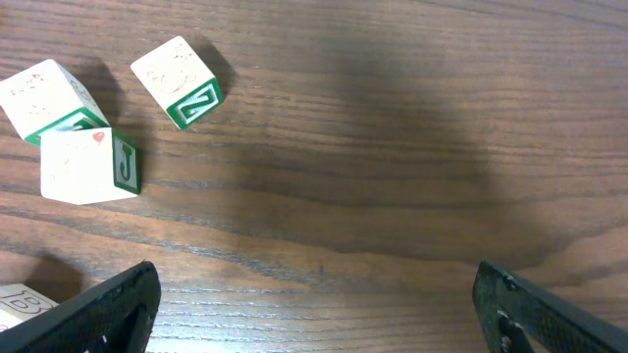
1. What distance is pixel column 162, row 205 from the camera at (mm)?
174
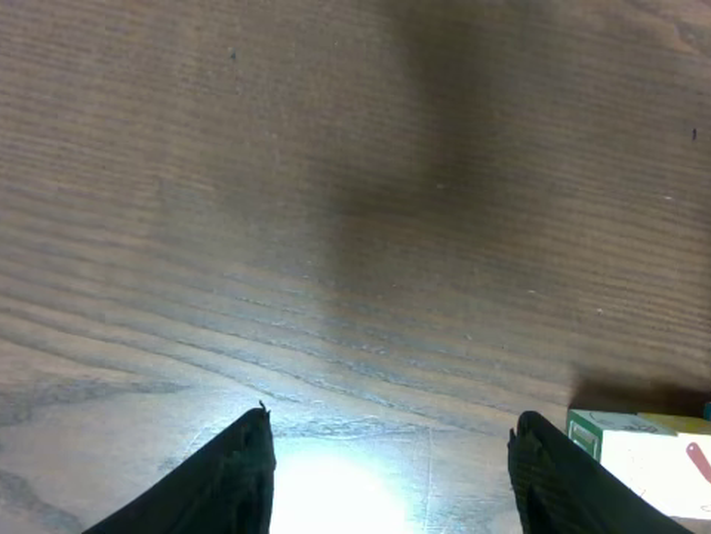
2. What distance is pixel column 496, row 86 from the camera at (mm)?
200
